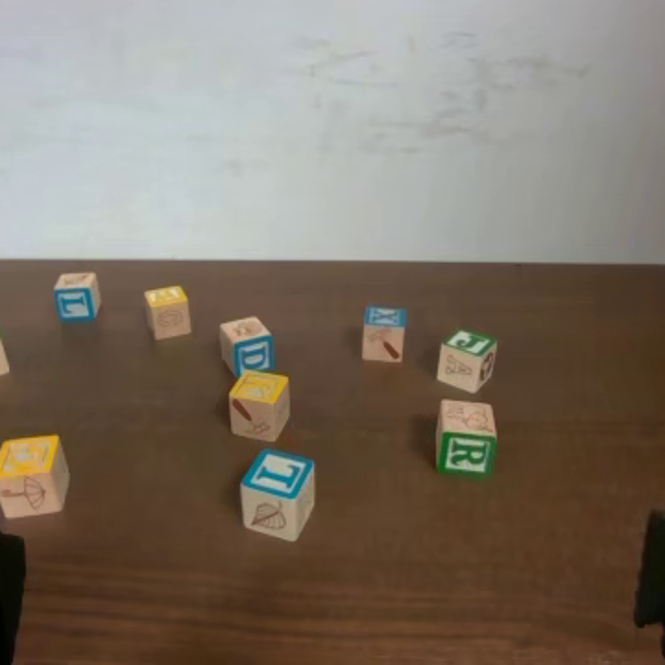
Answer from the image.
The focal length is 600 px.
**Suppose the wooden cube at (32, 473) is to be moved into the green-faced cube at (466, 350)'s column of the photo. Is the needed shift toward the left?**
No.

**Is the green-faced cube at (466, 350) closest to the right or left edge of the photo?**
Right.

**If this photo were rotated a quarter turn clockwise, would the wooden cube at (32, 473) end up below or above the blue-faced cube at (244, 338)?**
Above.

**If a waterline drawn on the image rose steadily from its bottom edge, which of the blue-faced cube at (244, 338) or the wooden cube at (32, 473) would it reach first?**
The wooden cube.

